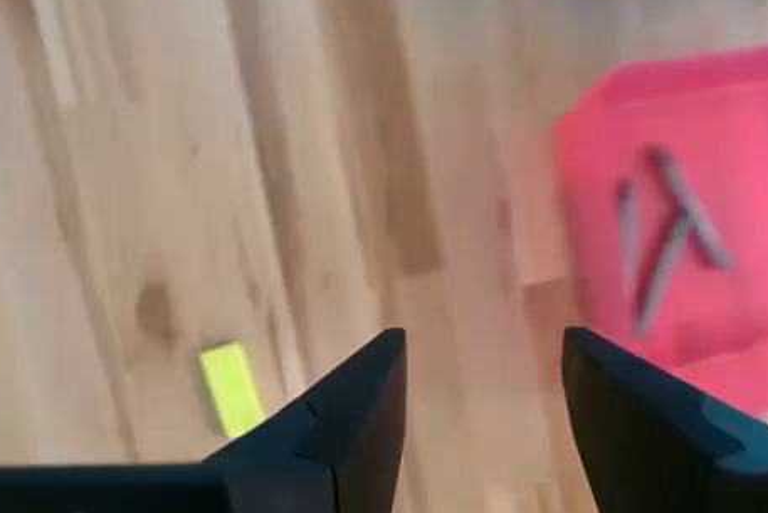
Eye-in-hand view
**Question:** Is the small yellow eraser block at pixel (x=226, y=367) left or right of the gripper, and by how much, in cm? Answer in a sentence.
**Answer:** The off-center distance of the small yellow eraser block at pixel (x=226, y=367) from the gripper centerline is 12.1 centimeters to the left.

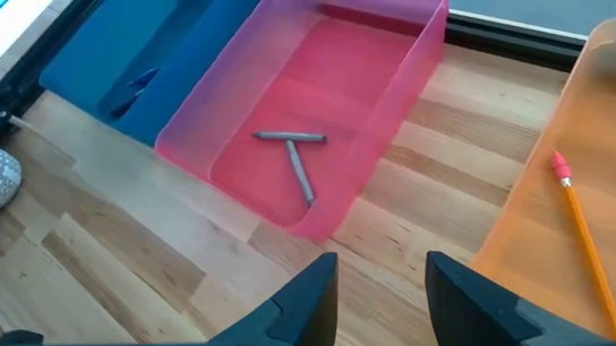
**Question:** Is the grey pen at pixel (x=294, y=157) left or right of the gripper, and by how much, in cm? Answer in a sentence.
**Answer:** The off-center distance of the grey pen at pixel (x=294, y=157) from the gripper centerline is 6.6 centimeters to the left.

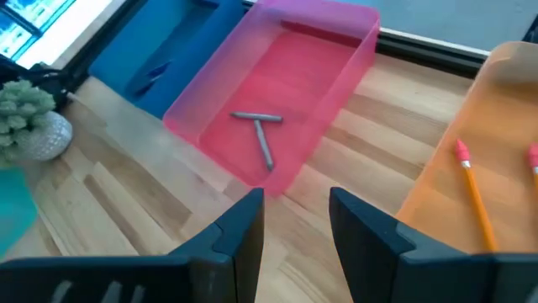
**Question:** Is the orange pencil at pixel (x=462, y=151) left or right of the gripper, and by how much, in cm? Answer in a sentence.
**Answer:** The off-center distance of the orange pencil at pixel (x=462, y=151) from the gripper centerline is 18.2 centimeters to the right.

